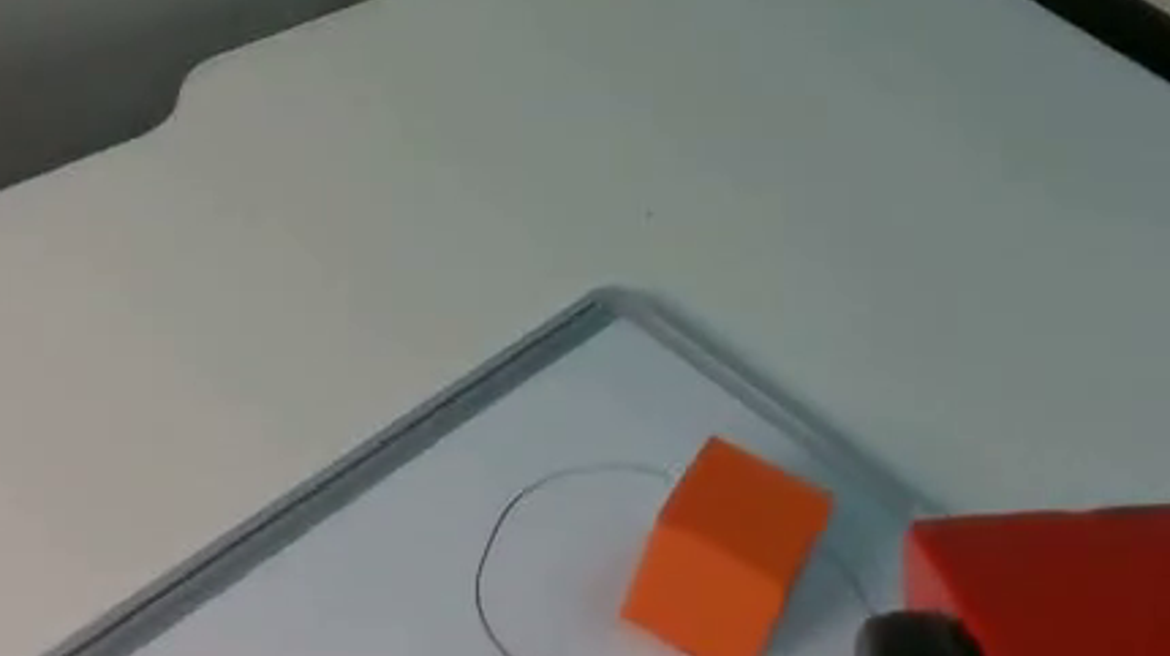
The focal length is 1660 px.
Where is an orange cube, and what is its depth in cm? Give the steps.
Position in the image: (736, 532)
Edges: (677, 650), (770, 464)
Size in pixels = √((770 - 677)² + (650 - 464)²) = 208 px
Actual size ≈ 7.1 cm
Distance from the camera = focal length × actual size / size in pixels = 1660 × 7.1 / 208 = 56.7 cm
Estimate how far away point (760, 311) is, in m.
0.744
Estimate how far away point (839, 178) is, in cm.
84.2
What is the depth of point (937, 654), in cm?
10.6
